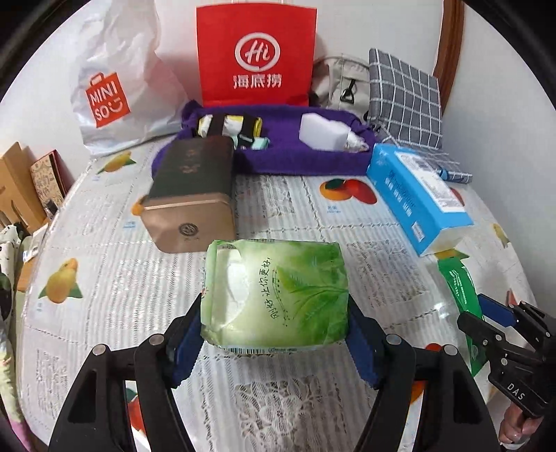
Which is further into the scene, the spot at pixel (410, 246) or the spot at pixel (359, 291)?
the spot at pixel (410, 246)
camera to the spot at pixel (110, 269) distance pls
approximately 17.7 centimetres
From the camera, how far is the spot at pixel (141, 335)?
approximately 14.3 centimetres
Tell me if the spot at pixel (136, 226) is beyond 40 centimetres from the camera. Write 1 for yes and 0 for no.
0
What depth does the camera see the spot at pixel (124, 289) at?
approximately 16.7 centimetres
What's the distance from my viewpoint to the spot at pixel (430, 255)?
approximately 21.3 centimetres
